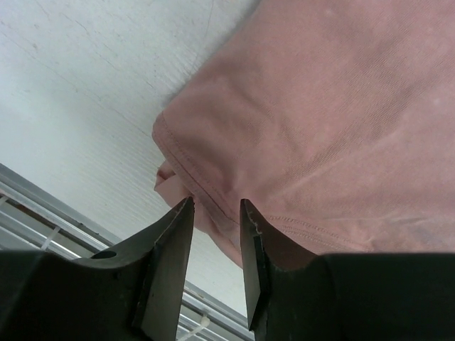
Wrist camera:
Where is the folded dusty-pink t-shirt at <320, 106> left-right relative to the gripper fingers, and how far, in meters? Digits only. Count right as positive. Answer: 0.052
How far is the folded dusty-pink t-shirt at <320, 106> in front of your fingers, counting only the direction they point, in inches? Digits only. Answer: 1.2
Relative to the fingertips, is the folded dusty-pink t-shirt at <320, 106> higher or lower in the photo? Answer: higher
